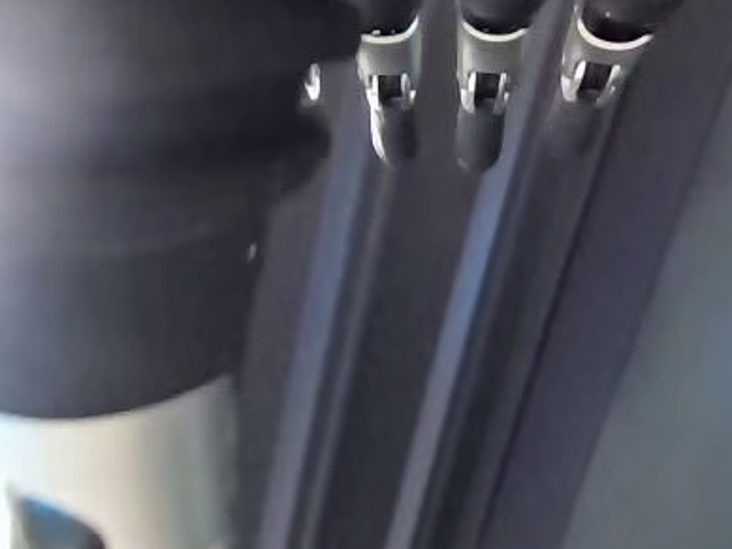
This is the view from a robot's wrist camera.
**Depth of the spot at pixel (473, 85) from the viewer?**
around 14.5cm

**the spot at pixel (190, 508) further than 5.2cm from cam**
yes

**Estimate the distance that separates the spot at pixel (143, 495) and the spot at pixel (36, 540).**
around 1.5cm

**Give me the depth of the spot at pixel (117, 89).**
around 4.5cm

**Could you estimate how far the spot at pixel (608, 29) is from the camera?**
around 11.8cm

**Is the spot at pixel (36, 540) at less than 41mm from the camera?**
no

